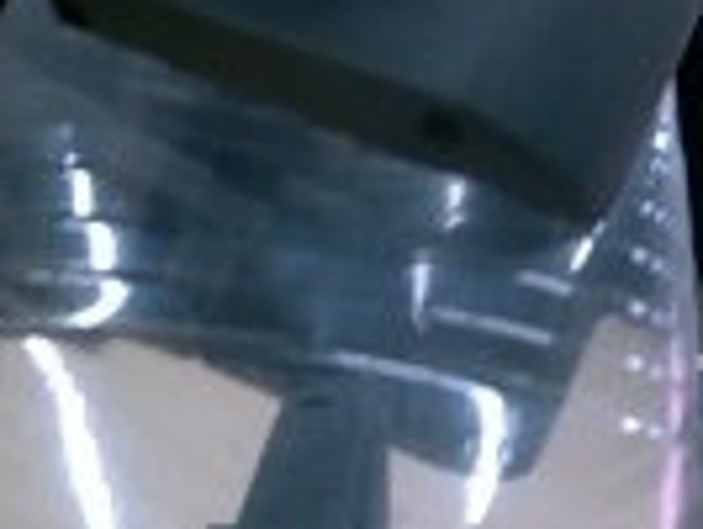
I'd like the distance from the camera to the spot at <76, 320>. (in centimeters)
About 7.5 centimeters.
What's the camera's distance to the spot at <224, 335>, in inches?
About 3.0 inches.
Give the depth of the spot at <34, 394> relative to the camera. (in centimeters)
About 7.3 centimeters.
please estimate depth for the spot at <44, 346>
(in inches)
I'd estimate 2.9 inches.
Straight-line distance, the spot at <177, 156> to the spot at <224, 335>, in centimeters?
1.4 centimeters or so.
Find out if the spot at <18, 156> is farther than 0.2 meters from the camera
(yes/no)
No
